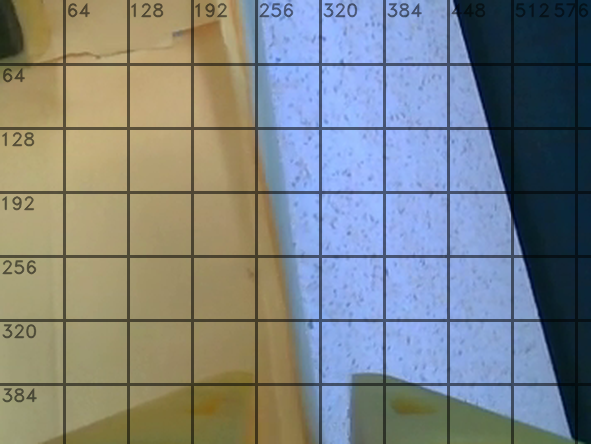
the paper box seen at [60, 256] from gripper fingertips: 6.5 centimeters
